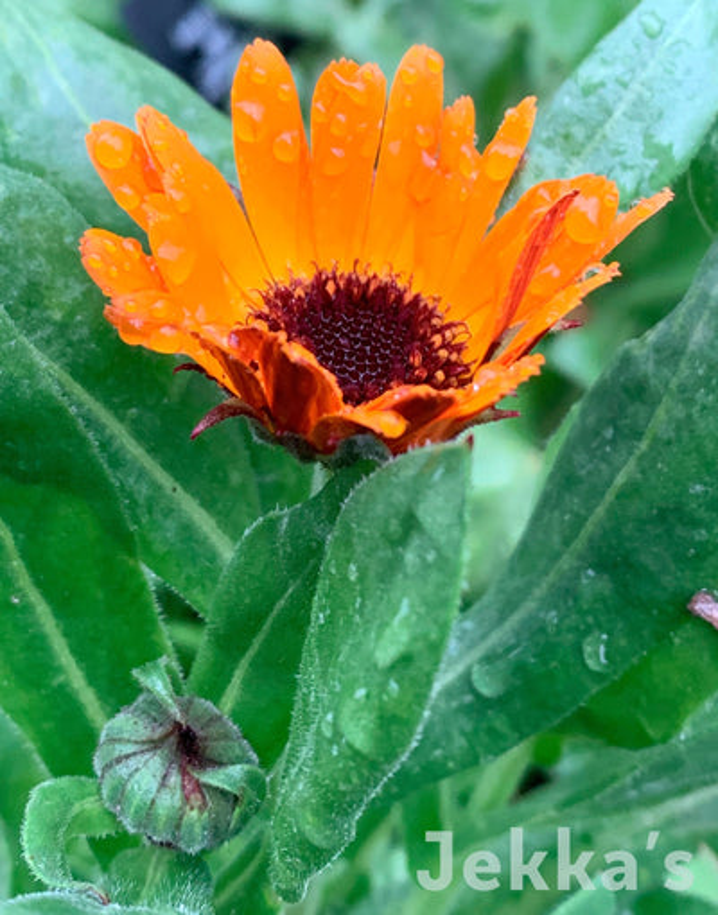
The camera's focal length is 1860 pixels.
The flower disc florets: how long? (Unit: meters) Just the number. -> 0.022
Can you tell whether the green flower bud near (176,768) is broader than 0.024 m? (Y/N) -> N
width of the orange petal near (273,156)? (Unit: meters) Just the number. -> 0.007
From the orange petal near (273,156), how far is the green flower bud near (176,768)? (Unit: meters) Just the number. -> 0.059
